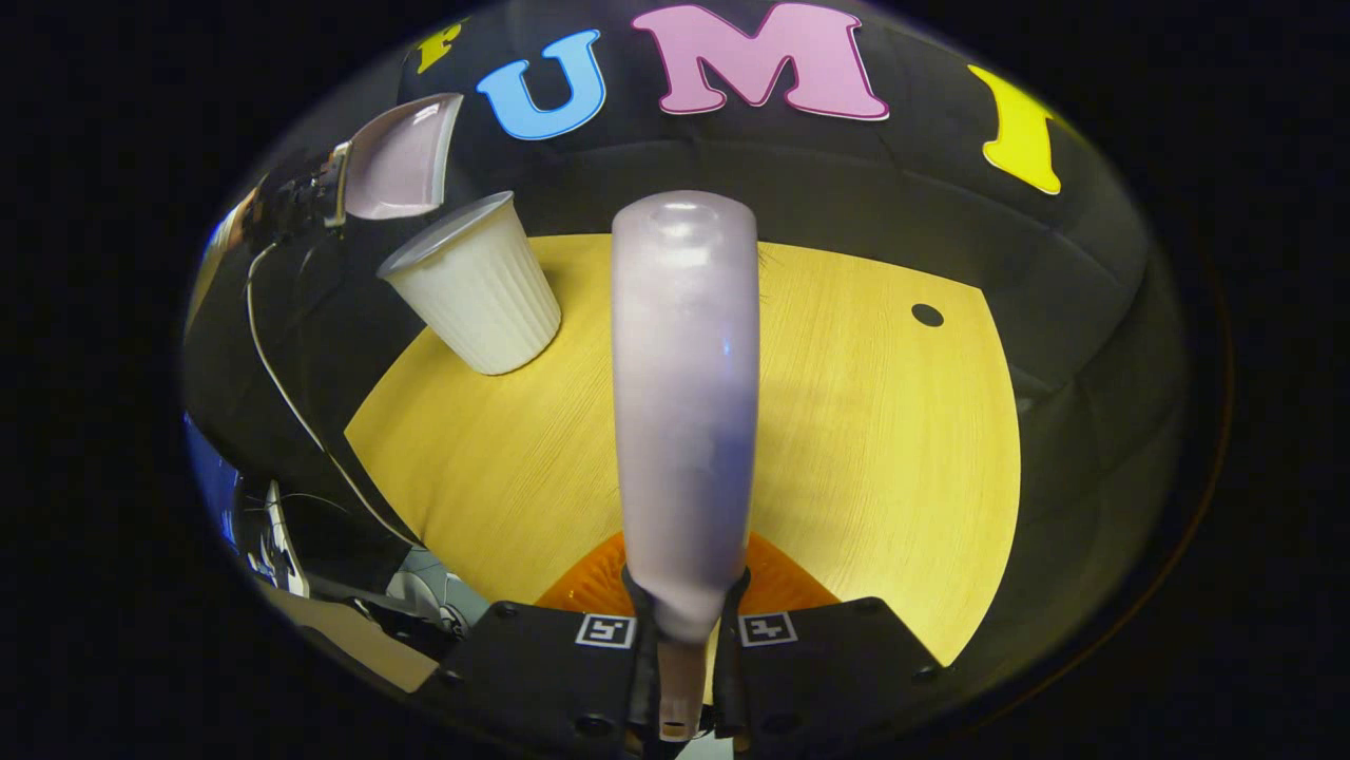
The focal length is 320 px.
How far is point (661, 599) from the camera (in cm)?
9.1
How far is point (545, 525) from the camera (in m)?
0.233
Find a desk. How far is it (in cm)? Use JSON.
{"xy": [874, 453], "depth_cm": 22.0}
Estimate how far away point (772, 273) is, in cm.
35.9
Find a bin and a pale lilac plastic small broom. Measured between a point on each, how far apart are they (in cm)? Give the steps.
Bin: at (475, 284), depth ~ 24.3 cm
Pale lilac plastic small broom: at (686, 401), depth ~ 7.8 cm
Difference in the image plane ~ 24.1 cm
Depth difference = 24.3 - 7.8 = 16.5 cm
Distance = sqrt(difference in the image plane**2 + depth difference**2) = sqrt(24.1**2 + 16.5**2) = 29.2 cm
